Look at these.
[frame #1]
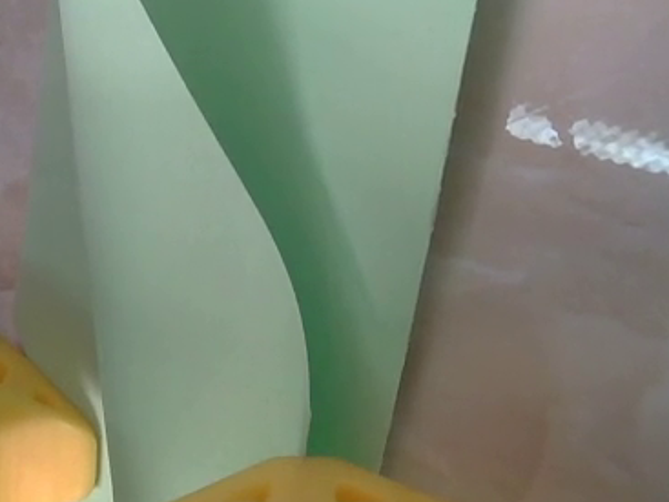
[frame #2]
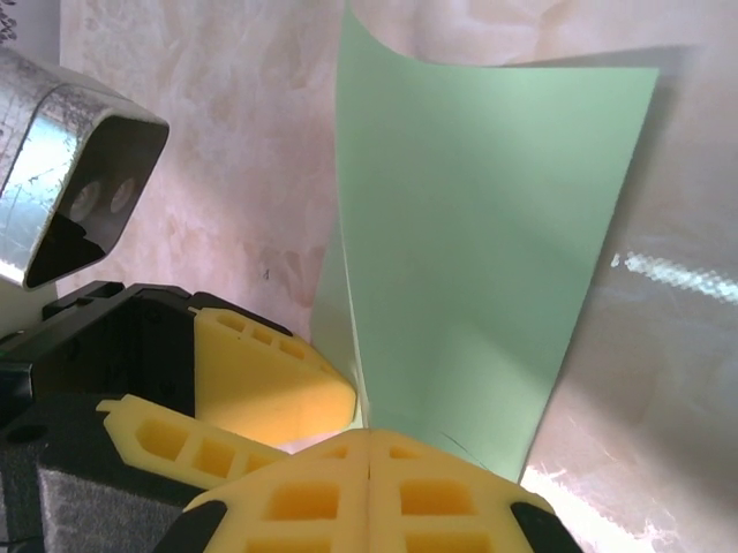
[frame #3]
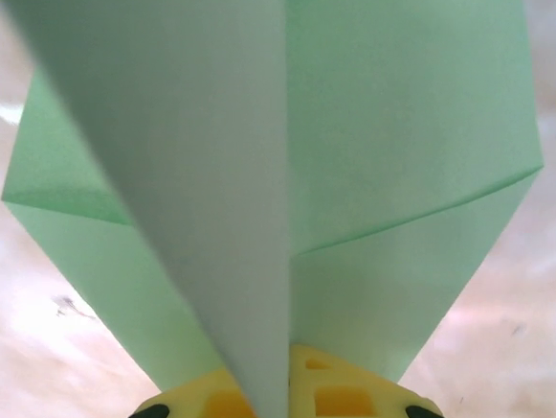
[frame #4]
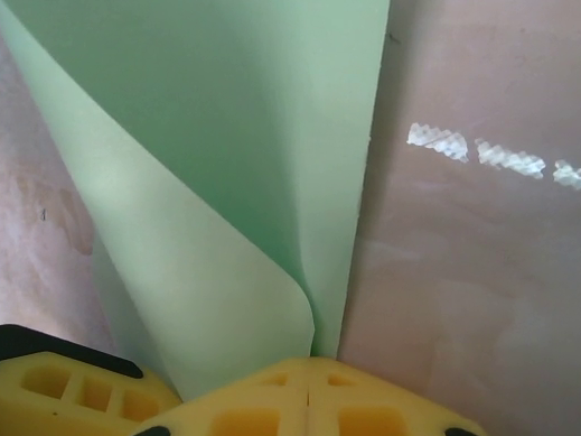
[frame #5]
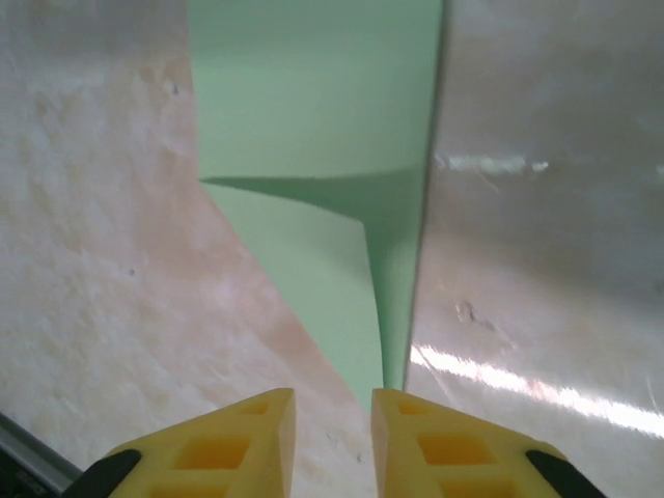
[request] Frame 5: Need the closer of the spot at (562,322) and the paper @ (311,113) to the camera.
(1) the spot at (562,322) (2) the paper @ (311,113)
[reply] (1) the spot at (562,322)
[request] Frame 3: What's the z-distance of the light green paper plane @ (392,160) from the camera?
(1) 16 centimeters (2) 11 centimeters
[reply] (2) 11 centimeters
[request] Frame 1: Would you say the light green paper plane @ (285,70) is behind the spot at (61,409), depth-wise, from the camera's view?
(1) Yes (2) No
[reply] (2) No
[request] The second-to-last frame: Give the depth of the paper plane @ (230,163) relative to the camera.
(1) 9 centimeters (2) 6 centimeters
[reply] (1) 9 centimeters
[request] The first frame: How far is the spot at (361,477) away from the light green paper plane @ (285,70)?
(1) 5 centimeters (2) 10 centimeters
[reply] (1) 5 centimeters
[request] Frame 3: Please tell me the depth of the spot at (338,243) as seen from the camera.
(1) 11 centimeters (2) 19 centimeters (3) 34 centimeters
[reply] (1) 11 centimeters
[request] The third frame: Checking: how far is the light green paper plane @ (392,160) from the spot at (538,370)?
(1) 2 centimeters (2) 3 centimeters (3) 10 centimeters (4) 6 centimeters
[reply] (3) 10 centimeters
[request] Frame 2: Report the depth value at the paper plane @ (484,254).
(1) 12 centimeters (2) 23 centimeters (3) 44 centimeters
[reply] (1) 12 centimeters
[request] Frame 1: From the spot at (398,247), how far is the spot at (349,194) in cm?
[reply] 1 centimeter
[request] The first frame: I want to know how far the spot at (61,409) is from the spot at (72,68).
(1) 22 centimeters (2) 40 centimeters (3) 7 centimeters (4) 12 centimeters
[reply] (3) 7 centimeters
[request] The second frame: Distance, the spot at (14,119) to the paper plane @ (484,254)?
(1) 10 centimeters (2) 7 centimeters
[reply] (1) 10 centimeters
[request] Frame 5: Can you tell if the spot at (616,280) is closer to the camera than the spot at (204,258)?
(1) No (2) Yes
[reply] (2) Yes
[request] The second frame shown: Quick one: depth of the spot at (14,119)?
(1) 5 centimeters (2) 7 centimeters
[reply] (2) 7 centimeters
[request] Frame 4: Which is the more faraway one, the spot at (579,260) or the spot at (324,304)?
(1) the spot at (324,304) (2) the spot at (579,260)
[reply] (1) the spot at (324,304)
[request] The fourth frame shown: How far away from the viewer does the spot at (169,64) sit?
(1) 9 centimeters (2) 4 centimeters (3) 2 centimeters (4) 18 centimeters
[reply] (1) 9 centimeters
